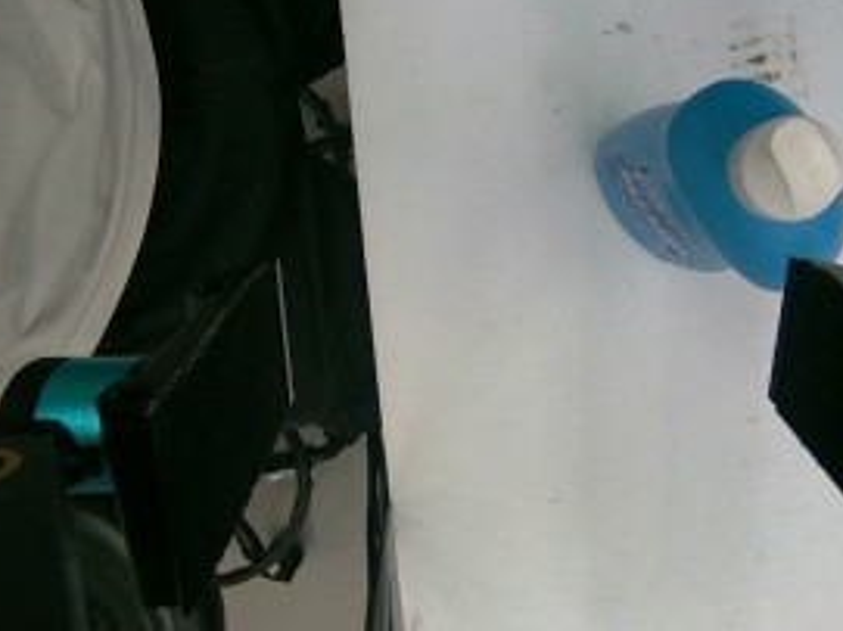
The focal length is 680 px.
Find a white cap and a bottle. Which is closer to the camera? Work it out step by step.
White cap: pixel (788, 169), depth ~ 20.3 cm
Bottle: pixel (720, 166), depth ~ 22.8 cm
Comparison: 20.3 < 22.8
Closer: white cap
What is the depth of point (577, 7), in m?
0.391
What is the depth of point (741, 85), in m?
0.238
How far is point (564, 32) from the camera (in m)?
0.392
